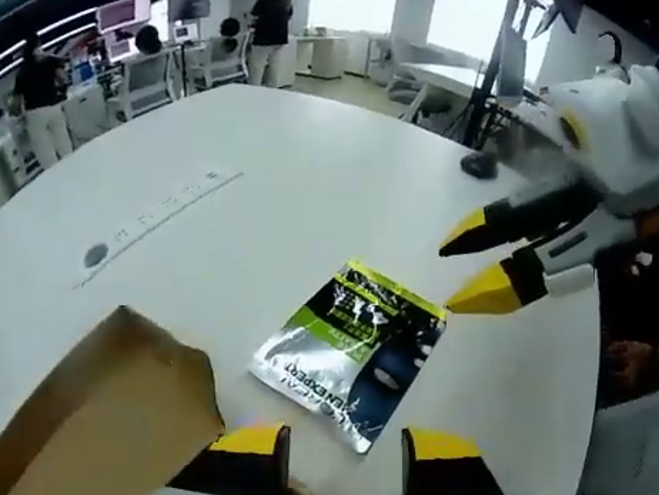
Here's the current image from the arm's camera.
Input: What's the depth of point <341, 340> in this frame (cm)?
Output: ~24.8 cm
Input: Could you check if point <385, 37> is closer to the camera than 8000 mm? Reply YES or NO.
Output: YES
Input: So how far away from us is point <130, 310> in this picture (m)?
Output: ~0.200 m
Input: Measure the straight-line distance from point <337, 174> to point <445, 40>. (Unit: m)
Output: ~4.005 m
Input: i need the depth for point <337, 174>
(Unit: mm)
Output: ~458 mm
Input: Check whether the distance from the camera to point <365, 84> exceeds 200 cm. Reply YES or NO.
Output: YES
